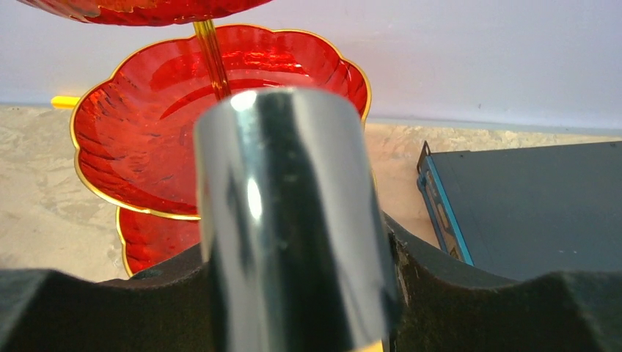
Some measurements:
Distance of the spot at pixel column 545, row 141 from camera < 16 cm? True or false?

False.

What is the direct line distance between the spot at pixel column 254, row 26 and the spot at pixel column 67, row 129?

Around 32.9 cm.

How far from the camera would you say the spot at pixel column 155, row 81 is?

Around 25.1 cm.

